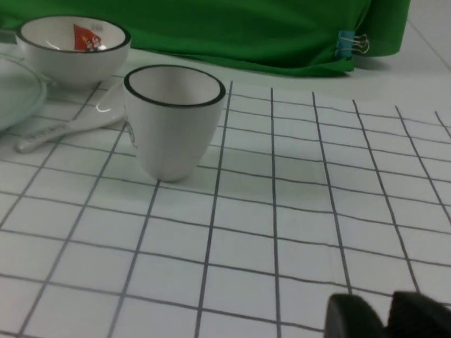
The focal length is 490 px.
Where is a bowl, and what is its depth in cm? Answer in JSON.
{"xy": [86, 41], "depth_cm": 54.8}
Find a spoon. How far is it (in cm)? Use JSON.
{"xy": [101, 117], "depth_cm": 46.1}
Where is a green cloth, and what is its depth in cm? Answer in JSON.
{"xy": [273, 36], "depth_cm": 61.5}
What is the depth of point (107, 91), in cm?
47.5
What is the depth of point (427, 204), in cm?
42.2
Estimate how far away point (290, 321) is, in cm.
30.1
